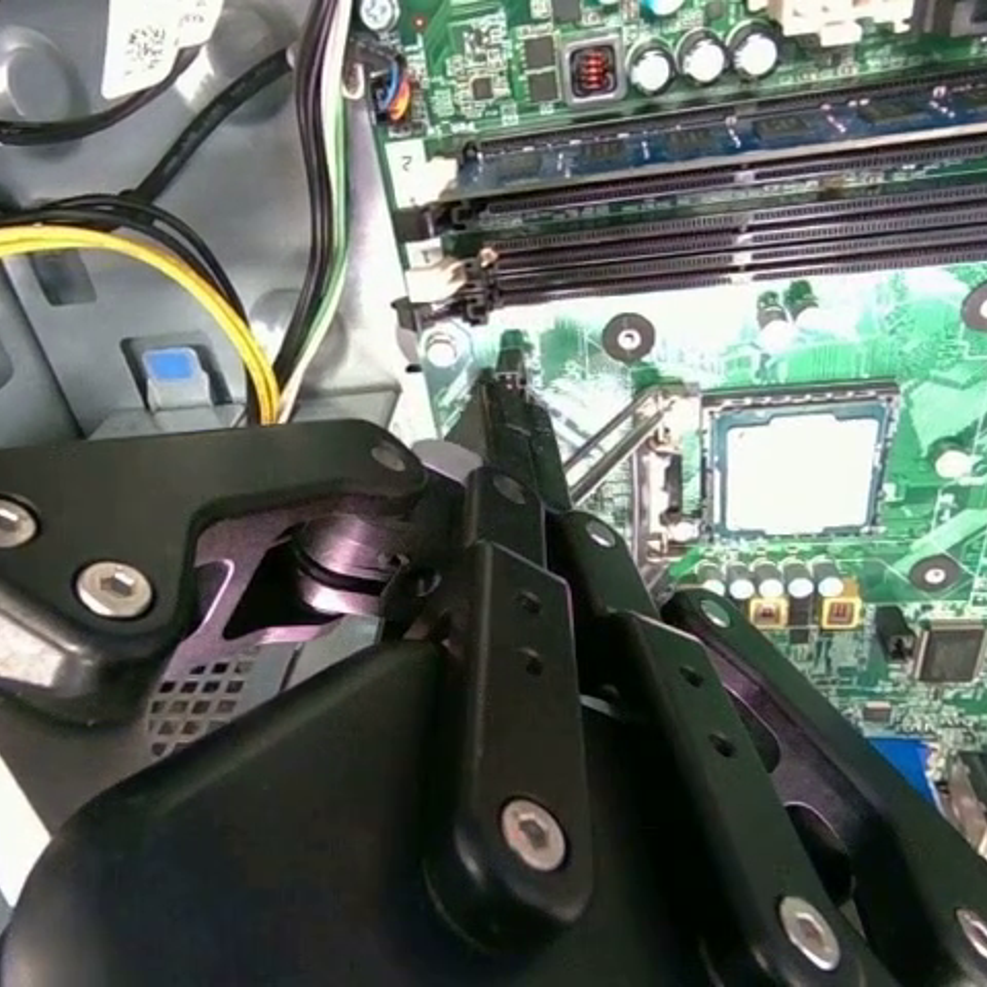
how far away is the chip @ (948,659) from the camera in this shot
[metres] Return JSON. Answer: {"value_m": 0.225}
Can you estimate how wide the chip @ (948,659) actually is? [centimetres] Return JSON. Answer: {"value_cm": 1.6}
